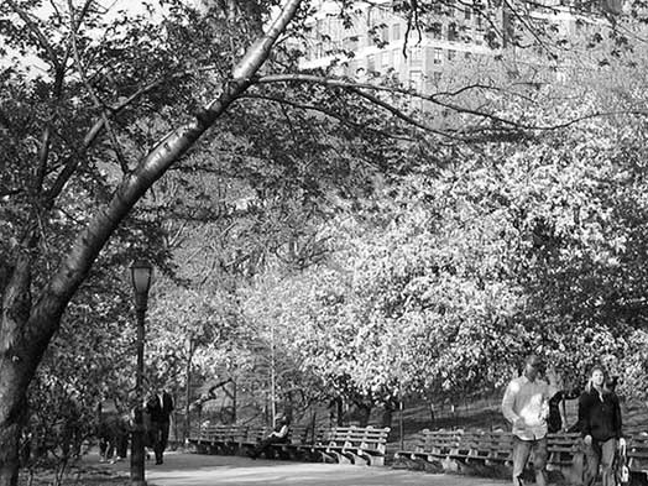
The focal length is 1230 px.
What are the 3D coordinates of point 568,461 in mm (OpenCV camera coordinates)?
(3812, 3420, 18979)

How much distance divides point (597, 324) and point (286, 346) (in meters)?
23.7

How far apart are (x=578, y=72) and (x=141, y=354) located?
2212 centimetres

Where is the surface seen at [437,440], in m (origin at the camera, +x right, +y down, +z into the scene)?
(2.23, 3.90, 24.05)

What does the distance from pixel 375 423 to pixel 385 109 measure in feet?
117

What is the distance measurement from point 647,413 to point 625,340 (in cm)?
1369

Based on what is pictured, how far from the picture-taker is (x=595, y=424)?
554 inches

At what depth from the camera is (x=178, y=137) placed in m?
10.6

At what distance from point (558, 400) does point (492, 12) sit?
63.0 ft

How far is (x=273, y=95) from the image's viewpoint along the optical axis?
11.8 meters

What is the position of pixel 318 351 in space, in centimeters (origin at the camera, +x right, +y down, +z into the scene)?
(-17, 342, 3854)

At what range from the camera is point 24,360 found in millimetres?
10996

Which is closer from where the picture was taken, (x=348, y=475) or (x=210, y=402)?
(x=348, y=475)

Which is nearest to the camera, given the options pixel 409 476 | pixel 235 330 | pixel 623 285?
pixel 623 285

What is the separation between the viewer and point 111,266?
1695cm

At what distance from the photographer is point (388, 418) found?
134 feet

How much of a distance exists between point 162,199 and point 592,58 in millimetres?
19717

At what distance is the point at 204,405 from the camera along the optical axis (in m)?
57.8

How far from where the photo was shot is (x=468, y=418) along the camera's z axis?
43.1 metres

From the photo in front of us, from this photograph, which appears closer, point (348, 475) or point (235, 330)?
point (348, 475)

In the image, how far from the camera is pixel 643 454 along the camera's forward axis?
52.1ft

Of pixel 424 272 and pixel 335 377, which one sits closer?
pixel 424 272

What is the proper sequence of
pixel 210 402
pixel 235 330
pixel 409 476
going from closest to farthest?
pixel 409 476
pixel 235 330
pixel 210 402
